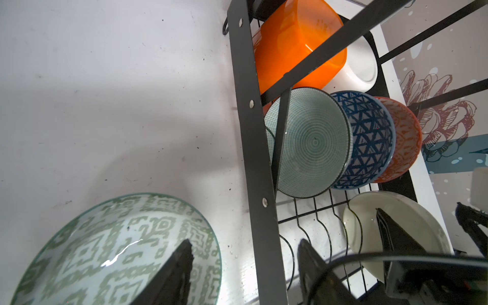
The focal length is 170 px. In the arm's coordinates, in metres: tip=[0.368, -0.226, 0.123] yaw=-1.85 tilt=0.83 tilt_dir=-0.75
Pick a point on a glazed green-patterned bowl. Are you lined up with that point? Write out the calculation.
Glazed green-patterned bowl: pixel (106, 250)
Going straight down, the gripper lands at: (212, 231)
Gap right in the picture ≈ -0.077 m
Gap up in the picture ≈ -0.014 m
Picture right, in the arm's axes = (cos(yaw), sin(yaw)) = (cos(-1.85), sin(-1.85)) = (-0.276, -0.961)
Picture up, in the arm's axes = (-sin(yaw), cos(yaw)) = (0.961, -0.276)
Move = gap right × picture right + gap up × picture up = -0.077 × (-0.276, -0.961) + (-0.014) × (0.961, -0.276) = (0.008, 0.078) m
Target = tip + move = (0.368, -0.226) + (0.008, 0.078) = (0.376, -0.148) m
Distance to move = √(0.008² + 0.078²) = 0.078 m
Lined up (within 0.02 m)? 0.078 ≥ 0.02, so no
